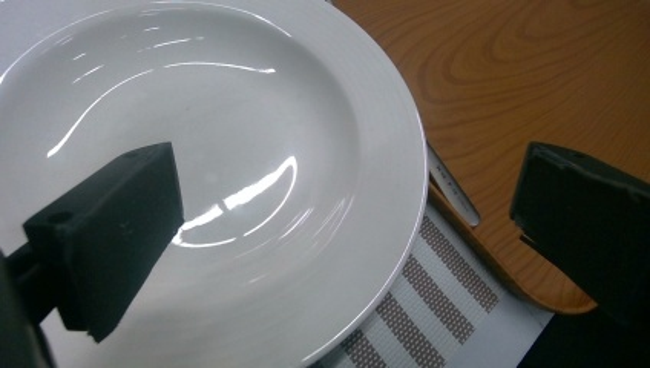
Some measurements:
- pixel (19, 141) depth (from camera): 0.138 m
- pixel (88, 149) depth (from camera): 0.153 m
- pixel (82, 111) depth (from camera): 0.157 m
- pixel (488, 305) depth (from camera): 0.167 m
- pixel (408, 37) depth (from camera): 0.236 m
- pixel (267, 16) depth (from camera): 0.184 m
